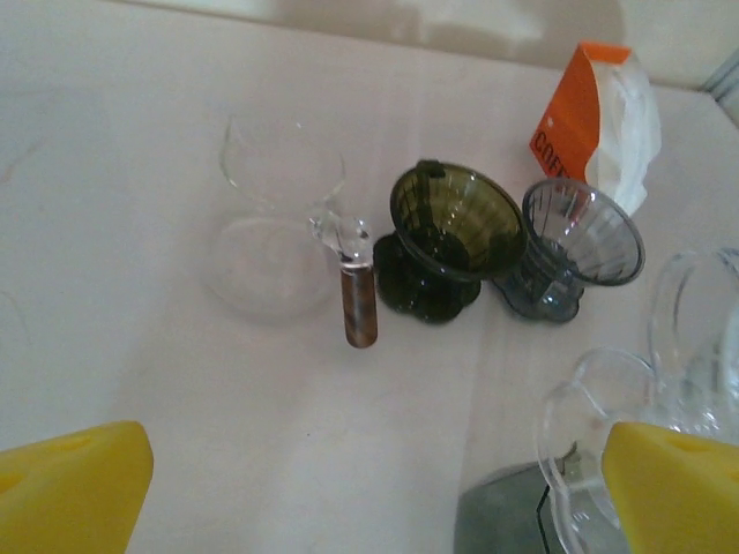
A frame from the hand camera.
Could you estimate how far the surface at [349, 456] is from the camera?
Roughly 29.8 cm from the viewpoint.
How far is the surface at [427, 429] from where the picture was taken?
32.1 cm.
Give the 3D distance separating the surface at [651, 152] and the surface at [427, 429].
34.0 cm or so.
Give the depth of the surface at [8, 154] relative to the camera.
About 35.5 cm.
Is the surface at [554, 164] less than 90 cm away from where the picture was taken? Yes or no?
yes
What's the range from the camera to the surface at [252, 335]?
Estimated at 32.6 cm.
